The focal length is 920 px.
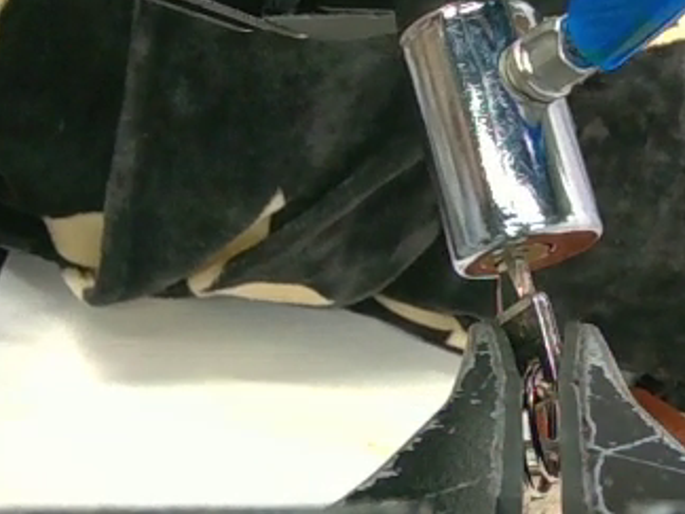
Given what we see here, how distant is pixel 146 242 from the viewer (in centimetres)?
46.2

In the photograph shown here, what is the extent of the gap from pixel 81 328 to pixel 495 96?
1.384ft

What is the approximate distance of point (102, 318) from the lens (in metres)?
0.535

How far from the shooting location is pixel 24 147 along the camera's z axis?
0.491m

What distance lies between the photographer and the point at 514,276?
14.2 cm

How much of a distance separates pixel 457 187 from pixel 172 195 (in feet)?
1.075

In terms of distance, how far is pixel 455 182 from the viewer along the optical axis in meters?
0.142

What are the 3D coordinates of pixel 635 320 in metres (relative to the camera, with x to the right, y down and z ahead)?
(0.176, 0.039, 0.530)

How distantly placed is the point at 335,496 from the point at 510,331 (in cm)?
37.4

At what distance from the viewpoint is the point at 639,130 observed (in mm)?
477

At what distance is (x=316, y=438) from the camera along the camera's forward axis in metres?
0.512

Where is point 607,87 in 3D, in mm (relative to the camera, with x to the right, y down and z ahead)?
(140, -90, 466)

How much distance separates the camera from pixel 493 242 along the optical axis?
0.137 metres

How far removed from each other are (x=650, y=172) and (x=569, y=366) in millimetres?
399

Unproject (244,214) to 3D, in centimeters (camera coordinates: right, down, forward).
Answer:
(-4.4, -2.1, 46.6)

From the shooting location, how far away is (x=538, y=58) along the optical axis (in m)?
0.134

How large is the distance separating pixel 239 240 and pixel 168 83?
0.083 metres
